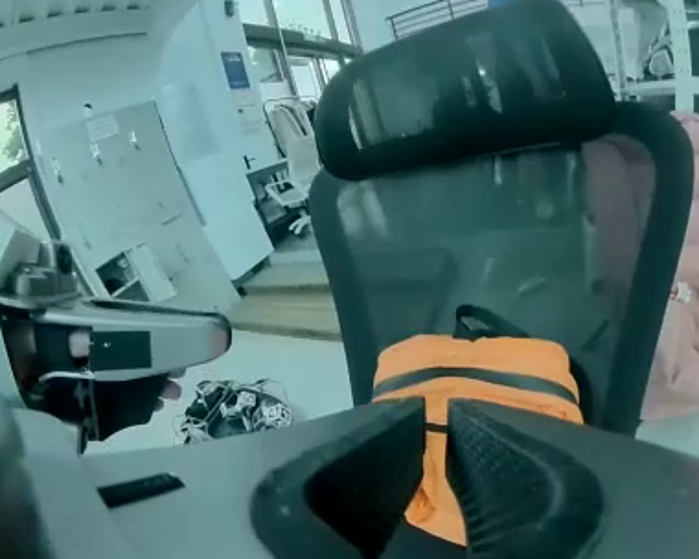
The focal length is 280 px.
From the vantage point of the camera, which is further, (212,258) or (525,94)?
(212,258)

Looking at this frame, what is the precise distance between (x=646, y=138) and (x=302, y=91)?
4.720m

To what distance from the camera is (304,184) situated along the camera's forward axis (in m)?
2.562

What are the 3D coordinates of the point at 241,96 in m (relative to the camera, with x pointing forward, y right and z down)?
(2.790, -1.291, -1.958)

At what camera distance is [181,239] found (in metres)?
2.145

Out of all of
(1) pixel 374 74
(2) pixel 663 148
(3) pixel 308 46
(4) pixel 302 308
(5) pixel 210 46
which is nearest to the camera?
(2) pixel 663 148

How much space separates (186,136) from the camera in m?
2.140

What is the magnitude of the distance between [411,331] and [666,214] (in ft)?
1.230

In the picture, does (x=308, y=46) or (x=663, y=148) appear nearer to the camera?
(x=663, y=148)

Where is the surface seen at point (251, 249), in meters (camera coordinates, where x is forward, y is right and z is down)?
(2.605, -0.906, -0.268)

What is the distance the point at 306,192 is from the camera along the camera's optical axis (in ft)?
8.374

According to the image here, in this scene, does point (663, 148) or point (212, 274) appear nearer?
point (663, 148)

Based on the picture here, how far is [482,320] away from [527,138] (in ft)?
0.789

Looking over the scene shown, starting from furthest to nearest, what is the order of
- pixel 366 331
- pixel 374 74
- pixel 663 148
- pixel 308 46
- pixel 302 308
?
pixel 308 46, pixel 302 308, pixel 366 331, pixel 374 74, pixel 663 148

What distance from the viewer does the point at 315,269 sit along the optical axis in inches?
84.35

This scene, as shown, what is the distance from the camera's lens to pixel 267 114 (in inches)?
123.76

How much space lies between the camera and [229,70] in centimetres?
262.2

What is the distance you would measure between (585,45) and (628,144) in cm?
11.9

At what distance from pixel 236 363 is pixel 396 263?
6.033 ft

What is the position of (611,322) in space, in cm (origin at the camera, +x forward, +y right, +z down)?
(23.3, 30.2, 5.8)

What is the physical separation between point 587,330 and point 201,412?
5.343 ft

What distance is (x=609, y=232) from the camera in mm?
218

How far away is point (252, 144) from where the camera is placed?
9.791 feet
